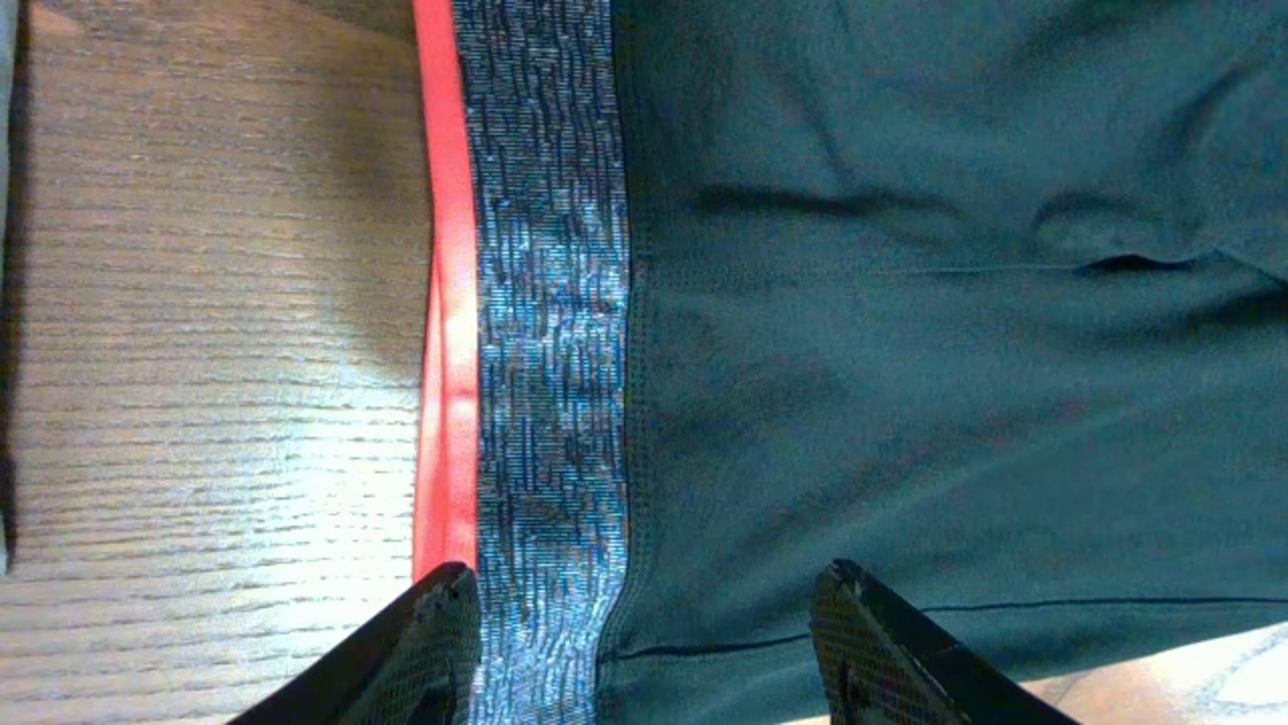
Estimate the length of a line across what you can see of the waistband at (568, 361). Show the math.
Actual span ≈ 3.8 cm
Edges: (481, 363), (624, 360)
Apparent span = sqrt((624 - 481)^2 + (363 - 360)^2) = 143 px
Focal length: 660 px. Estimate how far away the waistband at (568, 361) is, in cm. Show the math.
Depth = focal length * actual span / apparent span = 660 * 3.8 / 143 = 17.5 cm
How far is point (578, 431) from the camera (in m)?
0.179
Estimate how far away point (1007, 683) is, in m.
0.061
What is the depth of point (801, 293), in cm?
18.8
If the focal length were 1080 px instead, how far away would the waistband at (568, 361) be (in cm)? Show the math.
Depth = focal length * actual span / apparent span = 1080 * 3.8 / 143 = 28.7 cm
